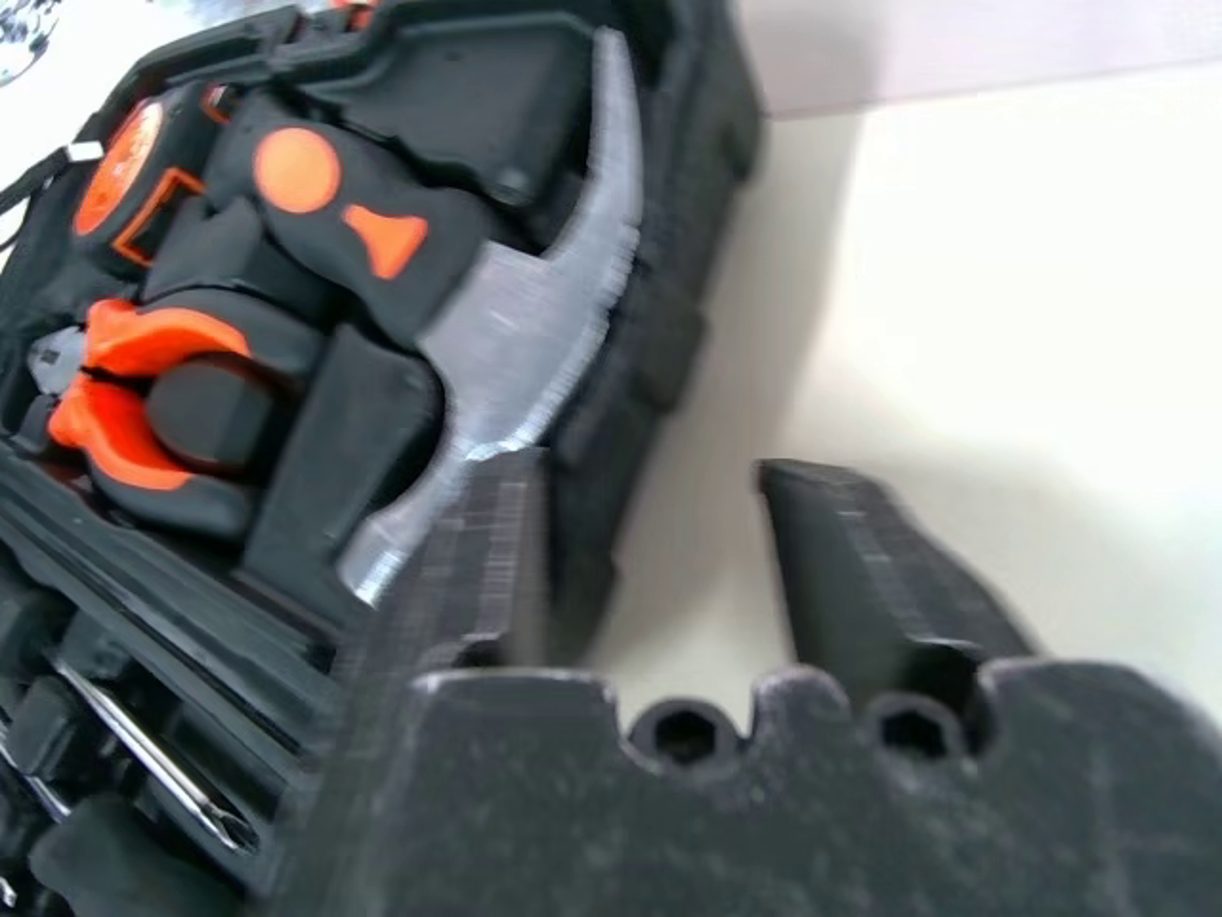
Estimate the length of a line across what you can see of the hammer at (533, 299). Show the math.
True span ≈ 9.2 cm
Opposite edges: (360, 596), (638, 120)
Apparent span = √((638 - 360)² + (596 - 120)²) = 551 px
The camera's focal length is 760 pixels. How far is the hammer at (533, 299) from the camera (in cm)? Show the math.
Distance from the camera = focal length · true span / apparent span = 760 · 9.2 / 551 = 12.7 cm
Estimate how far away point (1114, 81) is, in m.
0.119
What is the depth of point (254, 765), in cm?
13.6
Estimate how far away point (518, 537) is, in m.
0.078
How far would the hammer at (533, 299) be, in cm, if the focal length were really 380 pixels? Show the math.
Distance from the camera = focal length · true span / apparent span = 380 · 9.2 / 551 = 6.3 cm
